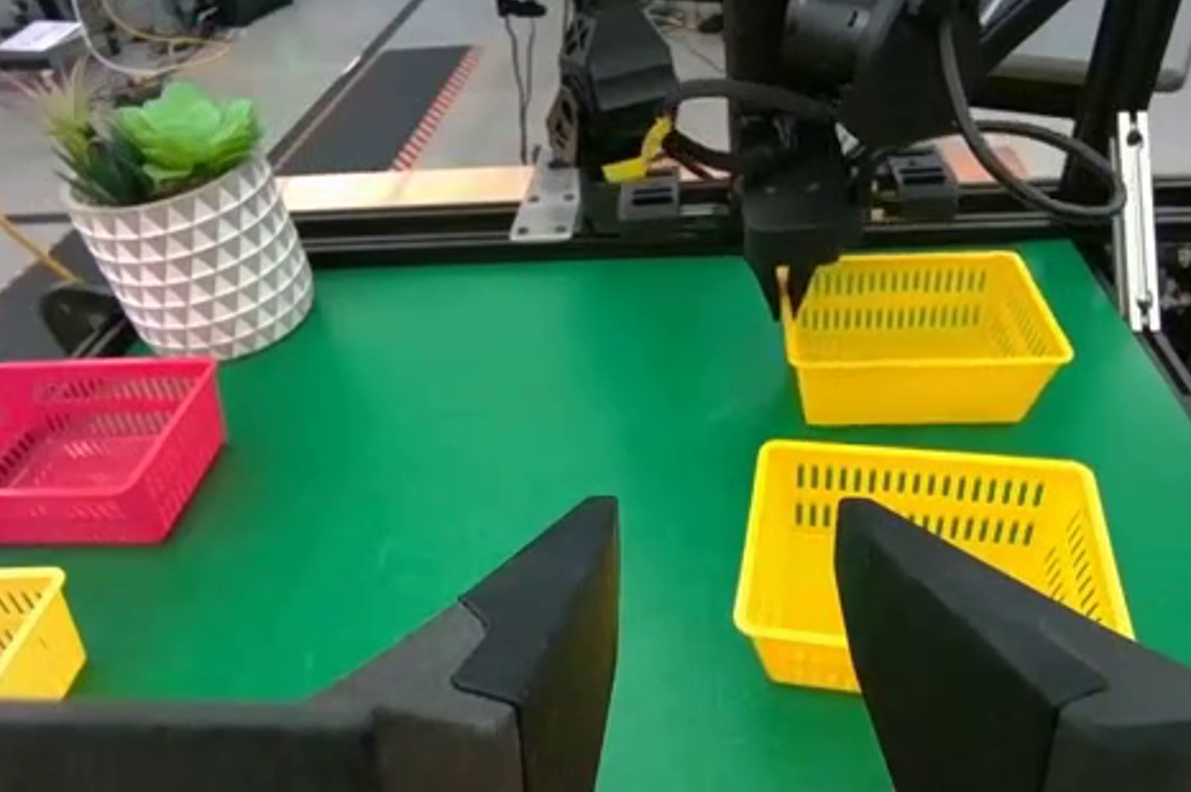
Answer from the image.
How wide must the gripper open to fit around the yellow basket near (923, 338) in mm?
168 millimeters
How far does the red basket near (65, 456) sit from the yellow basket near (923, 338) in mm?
556 millimeters
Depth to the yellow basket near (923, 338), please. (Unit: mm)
551 millimeters
